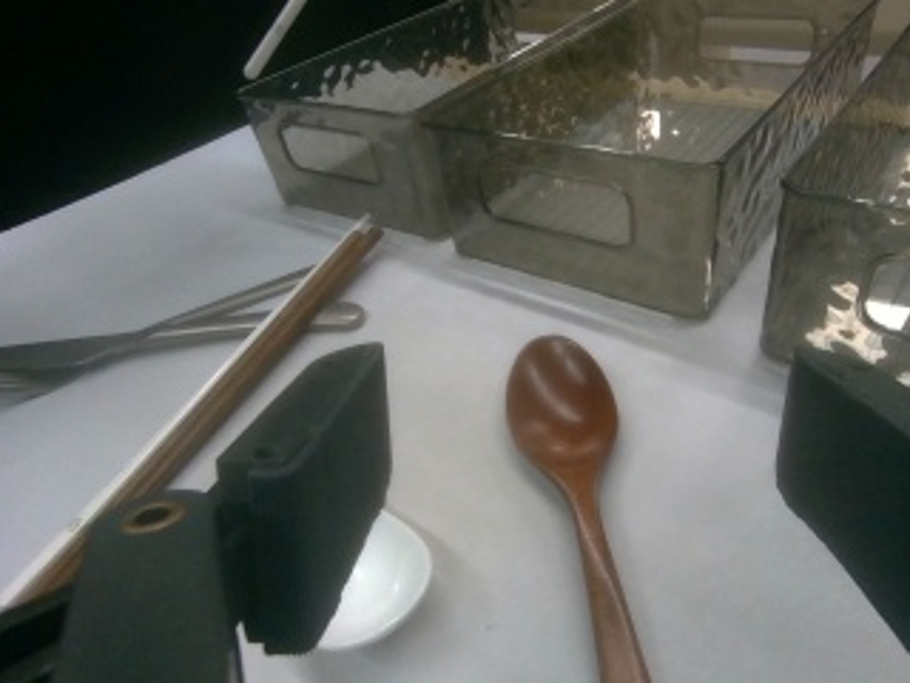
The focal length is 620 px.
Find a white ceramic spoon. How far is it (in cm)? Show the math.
Pixel: (371, 579)
Edge pixels: (358, 646), (412, 530)
Apparent size = √((412 − 358)² + (646 − 530)²) = 128 px
Actual size ≈ 3.7 cm
Distance from the camera = focal length × actual size ÷ apparent size = 620 × 3.7 ÷ 128 = 17.9 cm
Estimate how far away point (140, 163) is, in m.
0.588
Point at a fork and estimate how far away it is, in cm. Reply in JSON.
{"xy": [81, 348], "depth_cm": 31.2}
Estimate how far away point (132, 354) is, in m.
0.317
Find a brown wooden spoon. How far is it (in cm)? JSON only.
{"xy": [573, 459], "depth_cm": 21.4}
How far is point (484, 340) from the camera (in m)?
0.290
